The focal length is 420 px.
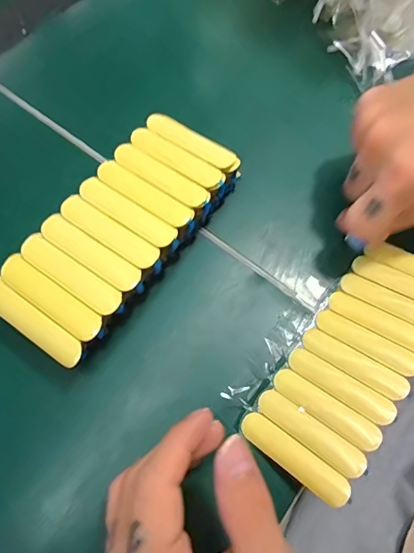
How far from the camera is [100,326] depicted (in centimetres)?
21.4

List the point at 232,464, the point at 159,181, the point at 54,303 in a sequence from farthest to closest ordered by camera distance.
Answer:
the point at 159,181, the point at 54,303, the point at 232,464

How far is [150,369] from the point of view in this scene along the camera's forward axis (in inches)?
9.59

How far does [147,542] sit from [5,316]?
0.13 metres

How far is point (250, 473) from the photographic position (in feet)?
0.55

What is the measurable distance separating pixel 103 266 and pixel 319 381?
135mm

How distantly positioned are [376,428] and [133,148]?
0.681 ft

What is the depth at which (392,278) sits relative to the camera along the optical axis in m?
0.26

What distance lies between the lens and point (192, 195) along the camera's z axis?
24.1cm

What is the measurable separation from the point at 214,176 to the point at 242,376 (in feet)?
0.39

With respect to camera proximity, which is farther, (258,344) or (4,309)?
(258,344)

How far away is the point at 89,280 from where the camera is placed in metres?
0.22

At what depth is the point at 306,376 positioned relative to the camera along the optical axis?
23.8 centimetres

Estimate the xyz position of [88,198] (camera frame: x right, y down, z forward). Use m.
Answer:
(-0.067, -0.044, 0.238)

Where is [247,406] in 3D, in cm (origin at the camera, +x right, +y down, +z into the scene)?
(2.2, 7.2, 23.6)

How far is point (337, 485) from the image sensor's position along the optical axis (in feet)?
0.69

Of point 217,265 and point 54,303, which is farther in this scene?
point 217,265

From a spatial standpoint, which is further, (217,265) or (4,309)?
(217,265)

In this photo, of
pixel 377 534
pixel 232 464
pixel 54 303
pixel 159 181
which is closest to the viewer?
pixel 232 464

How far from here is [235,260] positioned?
26.6 centimetres

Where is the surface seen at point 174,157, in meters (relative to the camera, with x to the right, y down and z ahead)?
(-0.019, -0.071, 0.250)

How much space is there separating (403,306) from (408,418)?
247mm

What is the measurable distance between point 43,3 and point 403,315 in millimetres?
1505
